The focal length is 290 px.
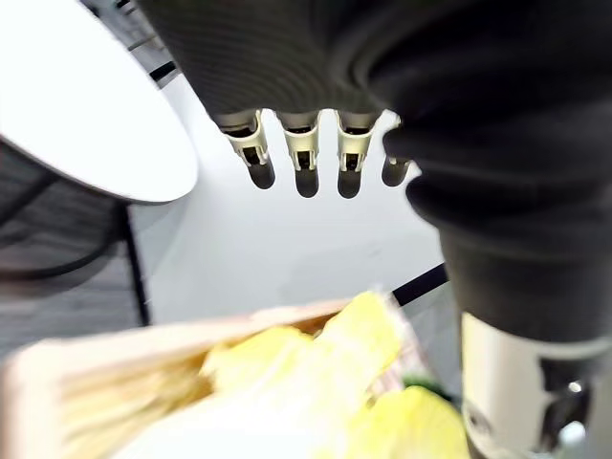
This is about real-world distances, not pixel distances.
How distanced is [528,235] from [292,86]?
2.43 inches

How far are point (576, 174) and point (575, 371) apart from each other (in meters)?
0.056

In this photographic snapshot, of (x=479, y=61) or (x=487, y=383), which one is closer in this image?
(x=479, y=61)

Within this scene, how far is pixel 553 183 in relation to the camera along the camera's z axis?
5.0 cm

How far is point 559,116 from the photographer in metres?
0.045

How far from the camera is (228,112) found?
86 millimetres

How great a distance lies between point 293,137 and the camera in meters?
0.131

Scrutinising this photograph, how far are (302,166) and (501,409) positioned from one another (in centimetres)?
13.1

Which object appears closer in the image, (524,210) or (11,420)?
(524,210)

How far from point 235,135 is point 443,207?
89mm

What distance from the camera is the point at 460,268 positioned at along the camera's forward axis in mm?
73

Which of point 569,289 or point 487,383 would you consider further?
point 487,383

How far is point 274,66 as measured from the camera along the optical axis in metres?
0.066

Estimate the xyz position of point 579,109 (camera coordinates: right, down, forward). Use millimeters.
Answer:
(41, -20, 44)

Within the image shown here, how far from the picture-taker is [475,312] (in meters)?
0.076

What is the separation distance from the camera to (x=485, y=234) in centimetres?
6.0

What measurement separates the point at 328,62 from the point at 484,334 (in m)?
0.077

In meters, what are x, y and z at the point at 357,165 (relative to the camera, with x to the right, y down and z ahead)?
(0.023, -0.039, 0.154)

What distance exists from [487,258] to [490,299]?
0.012 metres

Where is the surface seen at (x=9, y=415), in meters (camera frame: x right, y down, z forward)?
(-0.100, 0.058, 0.092)

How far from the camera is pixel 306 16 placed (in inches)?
2.07
